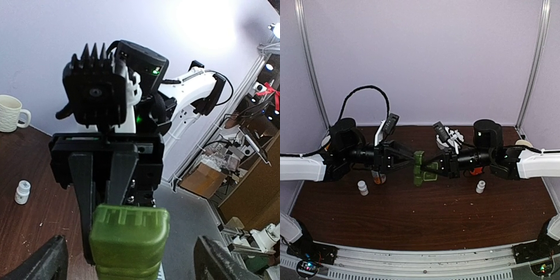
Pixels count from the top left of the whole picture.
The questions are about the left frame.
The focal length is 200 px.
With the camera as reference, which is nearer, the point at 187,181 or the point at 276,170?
the point at 187,181

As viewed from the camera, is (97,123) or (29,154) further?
(29,154)

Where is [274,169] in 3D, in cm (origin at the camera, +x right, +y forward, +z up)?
(192.6, 234.7, -40.2)

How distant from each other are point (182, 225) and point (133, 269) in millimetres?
622

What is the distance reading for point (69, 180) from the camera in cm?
17.4

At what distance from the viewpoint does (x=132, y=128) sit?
0.191m

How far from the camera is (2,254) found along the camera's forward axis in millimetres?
243

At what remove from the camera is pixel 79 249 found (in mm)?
353

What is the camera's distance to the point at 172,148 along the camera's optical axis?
815 mm

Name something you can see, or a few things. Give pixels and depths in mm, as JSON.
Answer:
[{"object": "cream mug", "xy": [7, 113], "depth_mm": 481}, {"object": "pill box", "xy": [127, 233], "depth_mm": 83}]

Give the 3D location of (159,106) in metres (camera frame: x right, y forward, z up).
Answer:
(0.028, 0.272, 0.048)

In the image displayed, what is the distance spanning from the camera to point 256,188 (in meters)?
2.495

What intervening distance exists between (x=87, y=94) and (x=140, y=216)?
0.072 m

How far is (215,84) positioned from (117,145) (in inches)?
13.76

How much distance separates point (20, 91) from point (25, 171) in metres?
0.353

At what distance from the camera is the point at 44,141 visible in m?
0.601

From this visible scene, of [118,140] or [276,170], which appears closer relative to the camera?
[118,140]

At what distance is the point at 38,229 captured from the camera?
334mm
